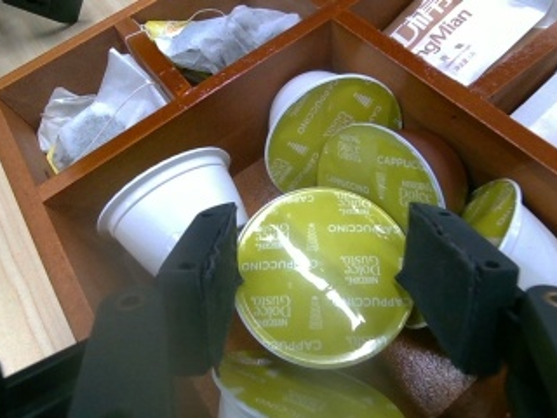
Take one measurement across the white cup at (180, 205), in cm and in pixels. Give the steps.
Actual size ≈ 4.1 cm
Endpoints: (119, 240), (230, 178)
Size in the image = √((230 − 119)² + (240 − 178)²) = 127 px
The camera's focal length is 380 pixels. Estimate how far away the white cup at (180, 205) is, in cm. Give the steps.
Depth = focal length × actual size ÷ size in the image = 380 × 4.1 ÷ 127 = 12.3 cm
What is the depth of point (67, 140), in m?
0.151
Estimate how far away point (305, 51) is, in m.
0.144
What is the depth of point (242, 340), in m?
0.130
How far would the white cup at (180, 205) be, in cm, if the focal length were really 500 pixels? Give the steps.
Depth = focal length × actual size ÷ size in the image = 500 × 4.1 ÷ 127 = 16.1 cm
